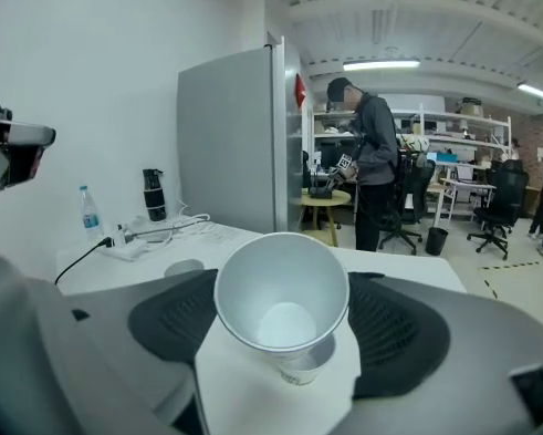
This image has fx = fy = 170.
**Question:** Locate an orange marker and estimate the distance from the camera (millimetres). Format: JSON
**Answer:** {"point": null, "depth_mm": null}

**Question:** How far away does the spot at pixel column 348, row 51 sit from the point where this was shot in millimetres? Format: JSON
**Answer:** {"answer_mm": 1830}

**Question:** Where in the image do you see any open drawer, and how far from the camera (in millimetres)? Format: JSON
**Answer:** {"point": null, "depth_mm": null}

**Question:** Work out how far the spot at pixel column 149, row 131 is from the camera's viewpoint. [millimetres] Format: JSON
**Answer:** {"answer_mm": 662}

